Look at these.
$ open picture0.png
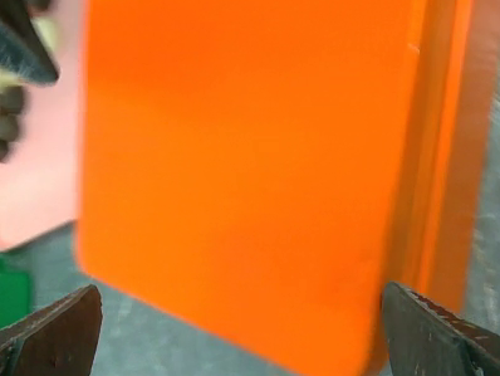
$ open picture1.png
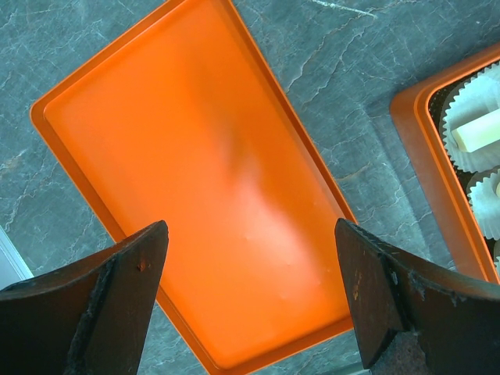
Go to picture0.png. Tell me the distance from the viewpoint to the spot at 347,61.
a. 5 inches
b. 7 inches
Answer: b.
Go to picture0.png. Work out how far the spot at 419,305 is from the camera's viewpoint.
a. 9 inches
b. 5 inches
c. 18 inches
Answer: b.
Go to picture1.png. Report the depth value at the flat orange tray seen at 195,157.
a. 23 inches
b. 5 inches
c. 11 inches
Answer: c.
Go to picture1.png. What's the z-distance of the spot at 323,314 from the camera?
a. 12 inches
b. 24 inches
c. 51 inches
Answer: a.
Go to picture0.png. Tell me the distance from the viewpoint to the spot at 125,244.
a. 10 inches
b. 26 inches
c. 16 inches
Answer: a.
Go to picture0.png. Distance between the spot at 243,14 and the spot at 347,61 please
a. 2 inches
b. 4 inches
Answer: a.
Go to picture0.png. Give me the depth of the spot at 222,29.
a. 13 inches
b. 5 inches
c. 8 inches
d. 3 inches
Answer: c.
